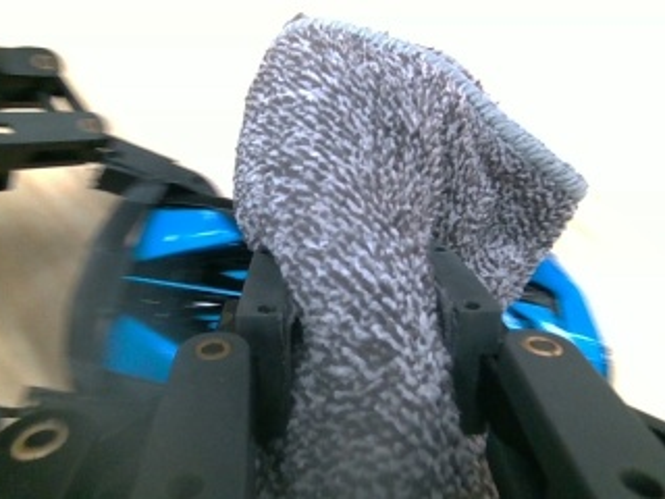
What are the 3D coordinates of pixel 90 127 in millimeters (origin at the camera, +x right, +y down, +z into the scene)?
(-75, -38, 136)

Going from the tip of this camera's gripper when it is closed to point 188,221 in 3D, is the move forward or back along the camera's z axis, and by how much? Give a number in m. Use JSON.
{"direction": "forward", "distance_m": 0.025}

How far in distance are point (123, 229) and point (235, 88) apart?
3.43 inches

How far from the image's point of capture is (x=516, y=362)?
0.215ft

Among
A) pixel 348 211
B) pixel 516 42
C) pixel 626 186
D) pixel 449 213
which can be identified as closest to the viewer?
pixel 348 211

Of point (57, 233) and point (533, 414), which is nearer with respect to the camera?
point (533, 414)

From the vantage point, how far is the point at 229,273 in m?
0.130

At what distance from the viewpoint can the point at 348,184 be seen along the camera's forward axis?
8.3 cm

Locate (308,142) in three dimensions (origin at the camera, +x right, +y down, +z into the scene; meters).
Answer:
(-0.005, -0.020, 0.086)

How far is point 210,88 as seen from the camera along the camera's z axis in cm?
19.2

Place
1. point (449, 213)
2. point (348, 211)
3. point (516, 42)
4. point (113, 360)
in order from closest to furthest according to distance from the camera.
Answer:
point (348, 211)
point (449, 213)
point (113, 360)
point (516, 42)

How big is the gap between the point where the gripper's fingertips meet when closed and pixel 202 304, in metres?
0.039

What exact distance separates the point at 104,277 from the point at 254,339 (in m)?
0.083

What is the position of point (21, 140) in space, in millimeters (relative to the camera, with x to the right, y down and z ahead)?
(-87, -31, 121)

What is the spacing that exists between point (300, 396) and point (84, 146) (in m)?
0.111

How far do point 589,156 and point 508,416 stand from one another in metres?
0.134

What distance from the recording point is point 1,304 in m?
0.163

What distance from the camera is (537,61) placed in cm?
18.3

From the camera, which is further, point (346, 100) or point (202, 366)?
point (346, 100)

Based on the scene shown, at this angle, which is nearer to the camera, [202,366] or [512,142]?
[202,366]

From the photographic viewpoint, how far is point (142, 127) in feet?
0.615

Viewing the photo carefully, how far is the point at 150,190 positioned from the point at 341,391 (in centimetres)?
10.0

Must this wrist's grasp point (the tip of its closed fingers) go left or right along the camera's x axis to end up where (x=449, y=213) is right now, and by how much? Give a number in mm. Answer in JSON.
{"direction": "right", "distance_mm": 23}

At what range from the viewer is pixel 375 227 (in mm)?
81

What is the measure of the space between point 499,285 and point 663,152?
0.110 metres

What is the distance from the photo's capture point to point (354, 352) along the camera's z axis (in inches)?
2.78

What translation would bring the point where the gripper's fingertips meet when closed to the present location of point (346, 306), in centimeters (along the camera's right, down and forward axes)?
(-0.1, 0.3, -3.9)
